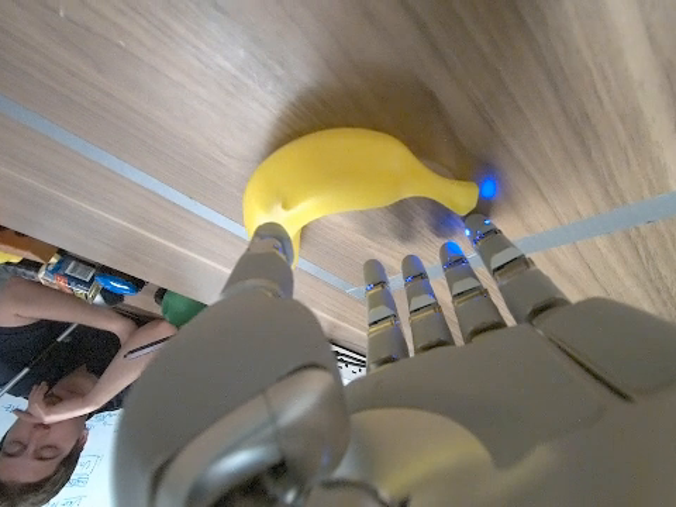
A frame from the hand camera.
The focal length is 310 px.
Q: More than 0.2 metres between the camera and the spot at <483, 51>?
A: Nope
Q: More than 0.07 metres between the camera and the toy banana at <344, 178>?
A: Yep
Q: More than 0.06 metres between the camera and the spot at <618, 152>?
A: Yep
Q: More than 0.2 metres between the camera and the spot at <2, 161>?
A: Yep
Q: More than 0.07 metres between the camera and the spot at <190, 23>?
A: Yep
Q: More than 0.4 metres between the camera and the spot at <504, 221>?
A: Nope
